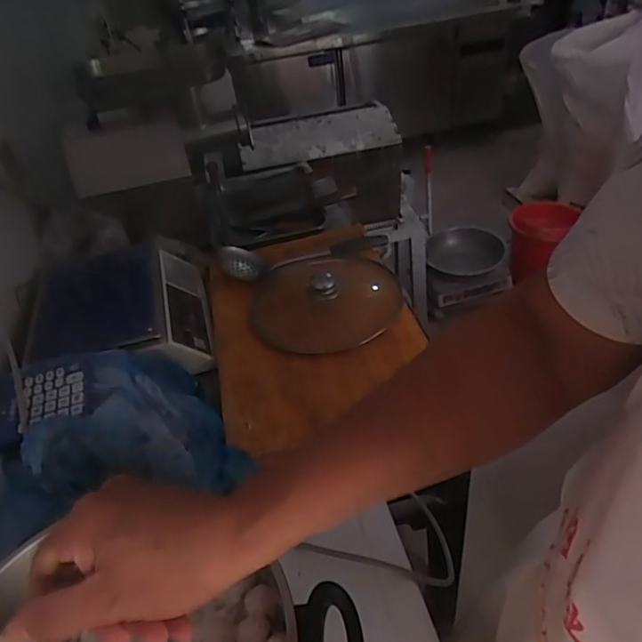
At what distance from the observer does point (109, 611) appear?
0.947 feet

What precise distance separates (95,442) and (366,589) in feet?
1.207

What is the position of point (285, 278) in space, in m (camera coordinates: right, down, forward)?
(-0.076, -0.092, 1.153)

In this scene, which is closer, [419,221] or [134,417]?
[134,417]

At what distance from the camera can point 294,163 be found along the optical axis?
1794 mm

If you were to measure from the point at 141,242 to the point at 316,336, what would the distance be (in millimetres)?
423

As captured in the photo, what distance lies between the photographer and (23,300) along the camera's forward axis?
1017 millimetres

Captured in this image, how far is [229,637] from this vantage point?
454mm

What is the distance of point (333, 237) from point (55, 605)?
1.038 m

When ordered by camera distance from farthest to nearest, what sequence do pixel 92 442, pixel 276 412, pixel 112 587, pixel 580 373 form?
pixel 276 412 → pixel 92 442 → pixel 580 373 → pixel 112 587

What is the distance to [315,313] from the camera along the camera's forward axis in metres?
1.119

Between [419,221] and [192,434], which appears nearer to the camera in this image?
[192,434]

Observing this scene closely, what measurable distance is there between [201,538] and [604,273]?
26.6 centimetres

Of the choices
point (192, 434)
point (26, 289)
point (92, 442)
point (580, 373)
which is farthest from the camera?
point (26, 289)

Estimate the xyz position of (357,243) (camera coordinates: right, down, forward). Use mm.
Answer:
(82, -178, 1216)

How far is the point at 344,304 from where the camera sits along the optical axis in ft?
3.769

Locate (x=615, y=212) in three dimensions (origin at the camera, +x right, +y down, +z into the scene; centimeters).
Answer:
(16.0, -5.9, 28.8)

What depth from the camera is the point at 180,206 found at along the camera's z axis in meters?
1.377

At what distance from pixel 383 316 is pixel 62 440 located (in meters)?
0.740

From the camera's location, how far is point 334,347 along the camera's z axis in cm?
107.0

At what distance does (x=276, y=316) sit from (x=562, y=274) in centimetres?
78.0

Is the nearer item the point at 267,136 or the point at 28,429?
the point at 28,429

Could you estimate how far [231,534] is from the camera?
296 millimetres
